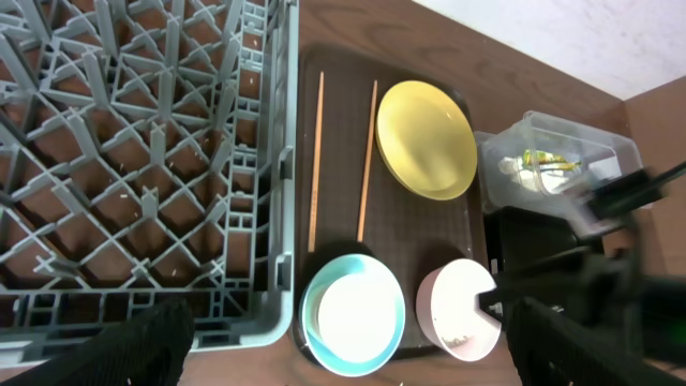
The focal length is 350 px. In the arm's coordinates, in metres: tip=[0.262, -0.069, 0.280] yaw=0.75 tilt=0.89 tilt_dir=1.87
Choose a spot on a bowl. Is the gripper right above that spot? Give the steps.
Bowl: pixel (351, 271)
Where the gripper would land: (204, 308)
Error right in the picture ≈ 0.139 m
Error up in the picture ≈ 0.039 m
Picture right, in the arm's axes = (cos(yaw), sin(yaw)) = (cos(0.75), sin(0.75)) = (0.732, 0.682)
Picture up, in the arm's axes = (-sin(yaw), cos(yaw)) = (-0.682, 0.732)
Move = error right × picture right + error up × picture up = 0.139 × (0.732, 0.682) + 0.039 × (-0.682, 0.732) = (0.075, 0.123) m
New position = tip + move = (0.262, -0.069) + (0.075, 0.123) = (0.337, 0.054) m
Distance to move = √(0.075² + 0.123²) = 0.144 m
Lined up (within 0.02 m)? 0.144 ≥ 0.02, so no
